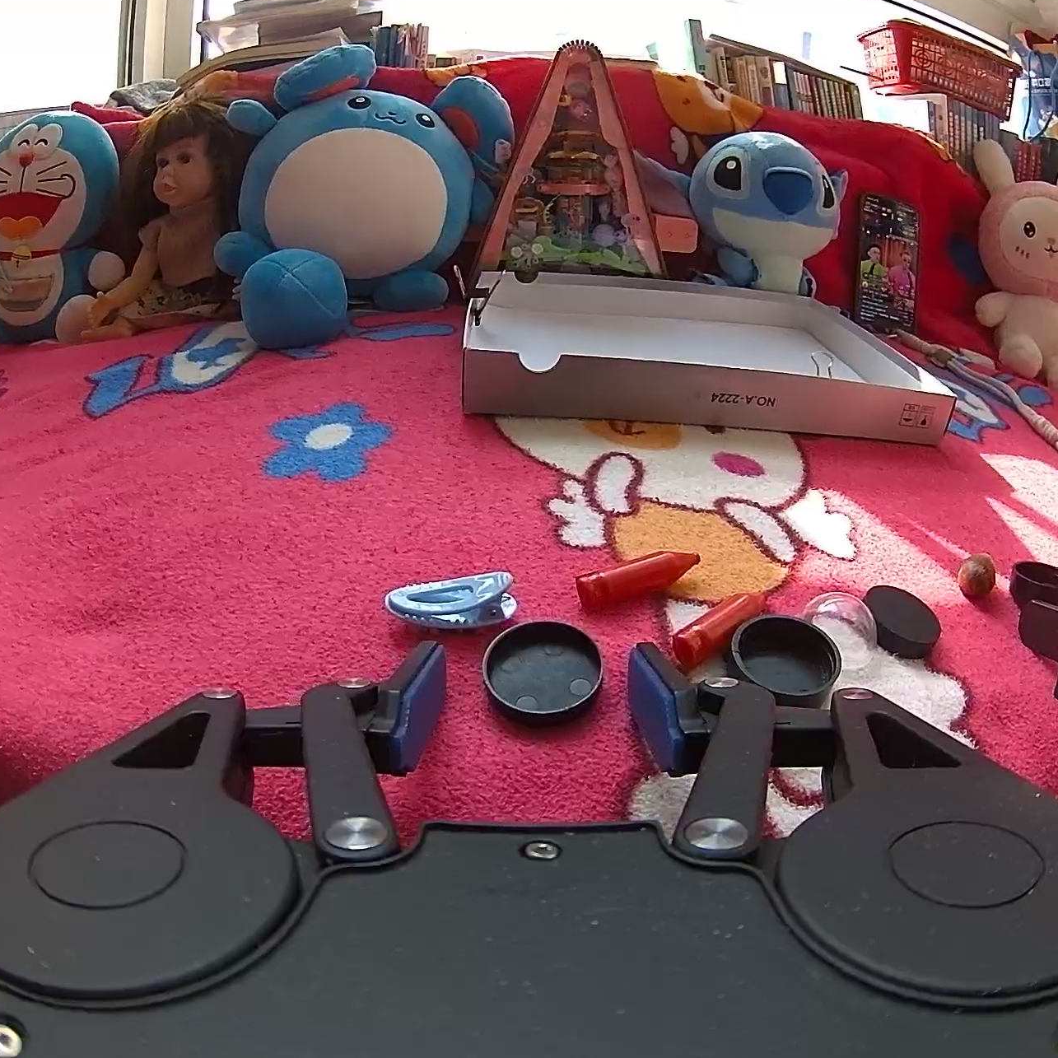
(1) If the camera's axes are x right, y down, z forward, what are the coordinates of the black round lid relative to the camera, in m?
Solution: (0.001, 0.045, 0.166)
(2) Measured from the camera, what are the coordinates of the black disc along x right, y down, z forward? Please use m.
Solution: (0.130, 0.041, 0.190)
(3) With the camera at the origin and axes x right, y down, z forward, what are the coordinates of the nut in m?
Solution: (0.182, 0.029, 0.209)
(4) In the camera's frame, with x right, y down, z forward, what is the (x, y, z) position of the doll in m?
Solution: (-0.334, -0.254, 0.448)
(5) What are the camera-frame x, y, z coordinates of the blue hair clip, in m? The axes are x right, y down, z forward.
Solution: (-0.026, 0.029, 0.183)
